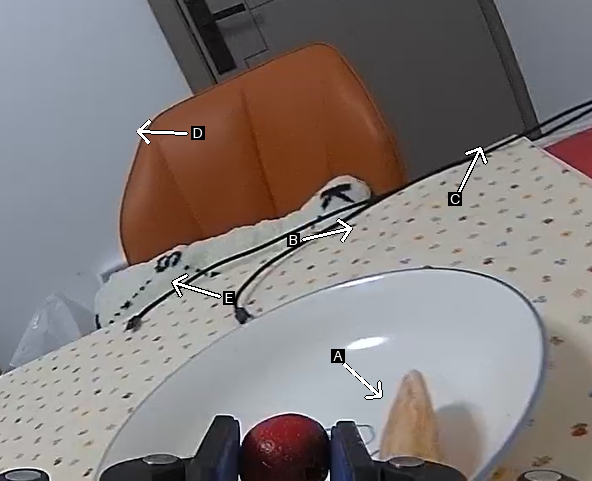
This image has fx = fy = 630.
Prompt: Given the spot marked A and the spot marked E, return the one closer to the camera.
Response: The spot marked A

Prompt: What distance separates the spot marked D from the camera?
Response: 1.763 m

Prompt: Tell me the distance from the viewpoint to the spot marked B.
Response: 0.562 m

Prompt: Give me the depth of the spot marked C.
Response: 1.808 m

